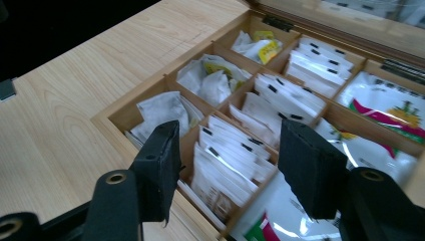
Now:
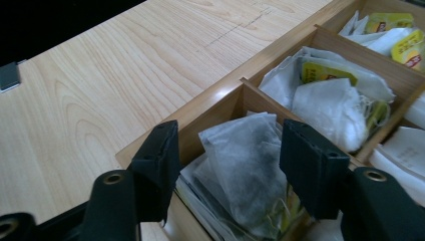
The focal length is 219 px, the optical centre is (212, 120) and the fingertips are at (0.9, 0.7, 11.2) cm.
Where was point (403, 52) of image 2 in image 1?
[266, 54]
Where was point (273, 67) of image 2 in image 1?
[183, 67]
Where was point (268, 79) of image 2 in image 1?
[182, 74]
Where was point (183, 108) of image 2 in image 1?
[130, 92]
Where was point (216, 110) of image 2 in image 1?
[149, 92]
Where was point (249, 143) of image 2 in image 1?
[165, 107]
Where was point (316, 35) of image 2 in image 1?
[213, 47]
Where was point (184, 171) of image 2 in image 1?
[133, 130]
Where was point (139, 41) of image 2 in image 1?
[109, 57]
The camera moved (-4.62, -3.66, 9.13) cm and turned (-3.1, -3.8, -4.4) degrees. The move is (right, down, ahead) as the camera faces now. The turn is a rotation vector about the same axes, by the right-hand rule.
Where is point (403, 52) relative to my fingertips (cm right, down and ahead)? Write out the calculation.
In image 1: (266, 54)
Lens distortion: small
Corrected for the turn = (266, 54) rotated by (3.1, 3.8, 4.4) degrees = (288, 45)
Parallax in x = 288 - 403 = -115 px
Pixels from centre = 288 - 212 = 76 px
Depth = (focal length * move right - pixels from centre * move ahead) / parallax = (219 * (-4.62) - 76 * 9.13) / (-115) = (-1011.78 - 693.88) / (-115) = -1705.66 / (-115) = 14.8 cm
Right of the camera: about 13.1 cm
Down from the camera: about -4.6 cm
Offset = (right, down, depth) - fingertips = (13.1, -4.6, 14.8) - (0.9, 0.7, 11.2) = (12.2, -5.3, 3.6) cm
Would the fingertips close on that exact spot? no
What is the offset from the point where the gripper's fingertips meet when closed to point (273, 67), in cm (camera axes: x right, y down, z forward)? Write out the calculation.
In image 1: (183, 67)
Lens distortion: small
Corrected for the turn = (183, 67) rotated by (3.1, 3.8, 4.4) degrees = (202, 53)
Parallax in x = 202 - 273 = -71 px
Pixels from centre = 202 - 212 = -10 px
Depth = (focal length * move right - pixels from centre * move ahead) / parallax = (219 * (-4.62) - (-10) * 9.13) / (-71) = (-1011.78 - (-91.3)) / (-71) = -920.48 / (-71) = 13.0 cm
Right of the camera = (x - centre x) * depth / focal length = (273 - 212) * 13.0 / 219 = 3.6 cm
Down from the camera = (y - centre y) * depth / focal length = (67 - 120) * 13.0 / 219 = -3.1 cm
Offset = (right, down, depth) - fingertips = (3.6, -3.1, 13.0) - (0.9, 0.7, 11.2) = (2.7, -3.8, 1.8) cm
Would the fingertips close on that exact spot? no
